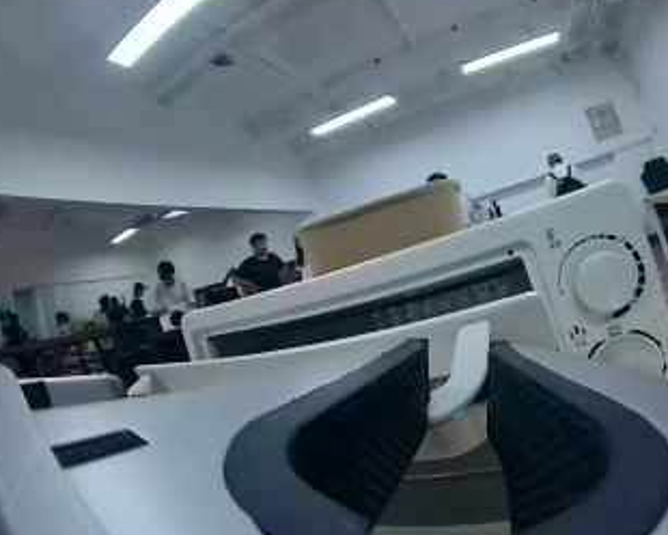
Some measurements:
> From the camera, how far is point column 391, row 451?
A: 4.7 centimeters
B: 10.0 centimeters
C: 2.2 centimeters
B
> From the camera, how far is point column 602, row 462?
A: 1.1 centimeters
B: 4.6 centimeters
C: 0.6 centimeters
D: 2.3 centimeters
B
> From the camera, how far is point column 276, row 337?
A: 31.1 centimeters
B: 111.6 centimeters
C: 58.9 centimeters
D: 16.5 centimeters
A
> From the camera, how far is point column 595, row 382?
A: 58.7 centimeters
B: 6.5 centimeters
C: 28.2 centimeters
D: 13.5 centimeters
B
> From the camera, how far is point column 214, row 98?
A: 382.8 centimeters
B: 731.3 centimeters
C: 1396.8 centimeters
A
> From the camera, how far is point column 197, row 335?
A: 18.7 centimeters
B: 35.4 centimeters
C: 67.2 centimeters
B
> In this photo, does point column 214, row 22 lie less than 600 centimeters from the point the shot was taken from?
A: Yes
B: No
A
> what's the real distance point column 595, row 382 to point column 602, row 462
2.6 centimeters
